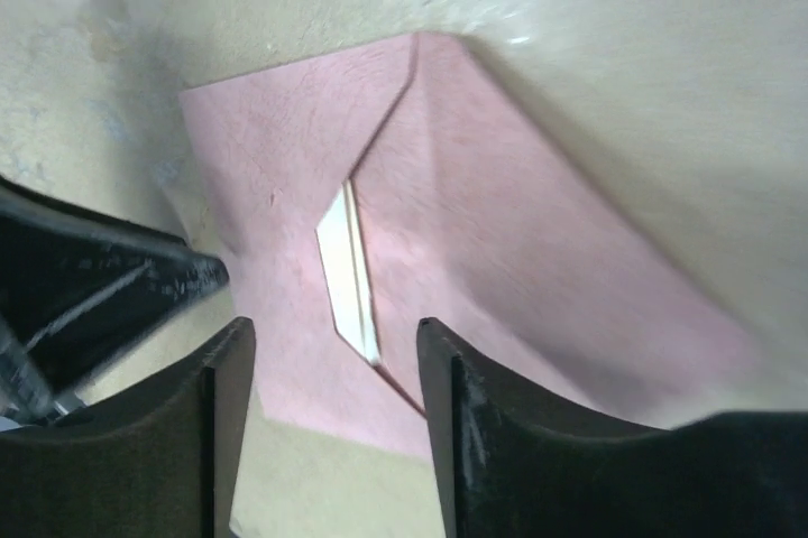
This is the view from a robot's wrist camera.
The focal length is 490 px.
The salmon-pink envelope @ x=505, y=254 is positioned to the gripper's right.
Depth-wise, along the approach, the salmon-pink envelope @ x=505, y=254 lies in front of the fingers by 3.0 cm.
